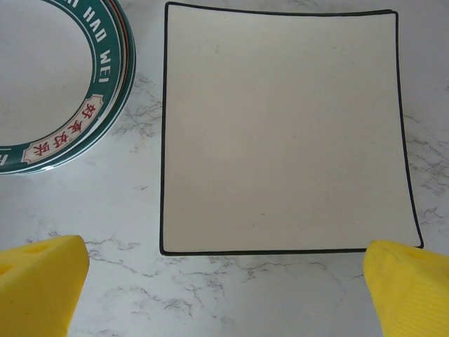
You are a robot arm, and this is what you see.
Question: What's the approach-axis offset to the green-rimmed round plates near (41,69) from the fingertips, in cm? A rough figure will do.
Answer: About 17 centimeters

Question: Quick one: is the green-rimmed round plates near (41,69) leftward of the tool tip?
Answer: Yep

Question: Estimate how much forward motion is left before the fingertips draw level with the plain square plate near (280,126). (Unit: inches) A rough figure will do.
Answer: About 7 inches

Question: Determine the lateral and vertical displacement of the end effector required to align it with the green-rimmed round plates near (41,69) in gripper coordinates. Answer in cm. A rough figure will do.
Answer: 16 centimeters to the left and 3 centimeters up

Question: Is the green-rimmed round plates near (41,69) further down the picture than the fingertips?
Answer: Nope

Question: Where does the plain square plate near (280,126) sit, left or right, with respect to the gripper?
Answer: Right

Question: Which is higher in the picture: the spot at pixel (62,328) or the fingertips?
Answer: The fingertips

